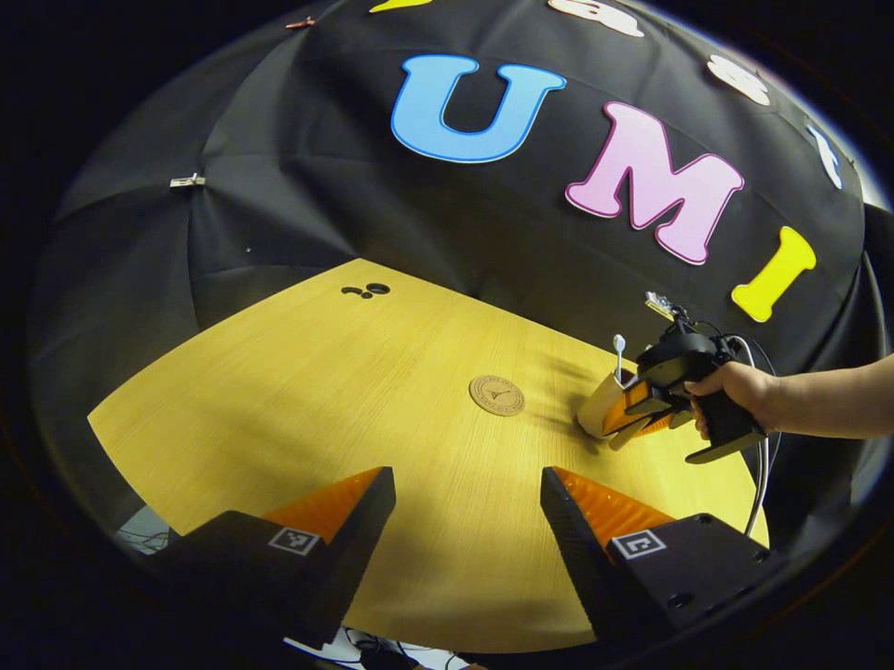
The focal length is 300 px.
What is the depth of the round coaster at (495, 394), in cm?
47.4
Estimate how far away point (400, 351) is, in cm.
46.3
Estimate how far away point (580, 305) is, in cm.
67.7
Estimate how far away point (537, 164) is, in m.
0.487
